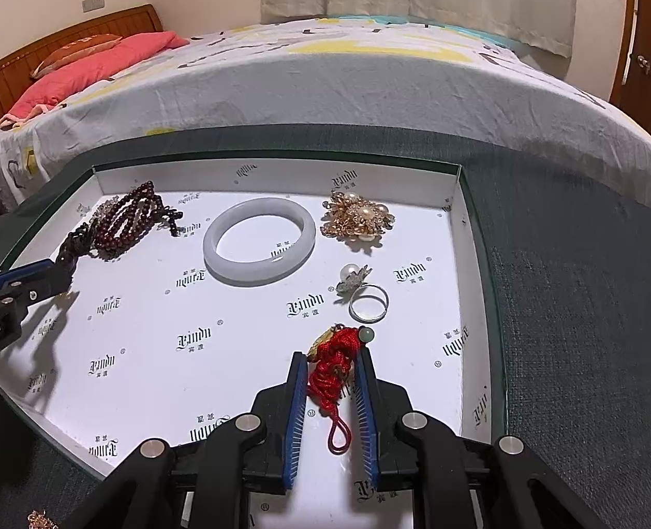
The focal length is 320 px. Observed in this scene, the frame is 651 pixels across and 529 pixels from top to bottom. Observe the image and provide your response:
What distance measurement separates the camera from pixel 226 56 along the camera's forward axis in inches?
18.42

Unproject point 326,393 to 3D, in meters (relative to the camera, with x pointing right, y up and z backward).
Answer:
(0.000, -0.051, -0.119)

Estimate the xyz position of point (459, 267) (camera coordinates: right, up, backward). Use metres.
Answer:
(0.074, -0.001, -0.164)

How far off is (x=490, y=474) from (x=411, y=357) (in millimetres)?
77

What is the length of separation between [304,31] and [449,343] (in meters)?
0.977

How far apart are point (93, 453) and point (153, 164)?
8.58 inches

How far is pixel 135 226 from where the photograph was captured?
20.4 cm

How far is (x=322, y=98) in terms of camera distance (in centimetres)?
34.8

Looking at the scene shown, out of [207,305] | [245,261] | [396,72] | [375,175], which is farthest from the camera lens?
[396,72]

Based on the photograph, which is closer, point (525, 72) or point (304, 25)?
point (525, 72)

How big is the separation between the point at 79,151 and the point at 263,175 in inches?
21.96

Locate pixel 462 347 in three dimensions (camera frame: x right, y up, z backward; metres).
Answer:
(0.063, -0.038, -0.134)

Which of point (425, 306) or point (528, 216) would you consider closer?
point (425, 306)

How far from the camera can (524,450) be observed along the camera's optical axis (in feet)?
0.190

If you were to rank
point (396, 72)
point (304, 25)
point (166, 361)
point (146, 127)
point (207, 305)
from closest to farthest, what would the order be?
point (166, 361) < point (207, 305) < point (396, 72) < point (146, 127) < point (304, 25)

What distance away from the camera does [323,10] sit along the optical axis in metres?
1.284

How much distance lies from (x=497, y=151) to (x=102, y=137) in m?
0.636

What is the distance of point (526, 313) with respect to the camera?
14.8 centimetres

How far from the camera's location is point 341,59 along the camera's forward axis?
0.322 m

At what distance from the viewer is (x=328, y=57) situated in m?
0.325

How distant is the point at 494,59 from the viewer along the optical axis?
1.426 ft

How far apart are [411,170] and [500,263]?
82 millimetres

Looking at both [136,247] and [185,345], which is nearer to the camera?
[185,345]
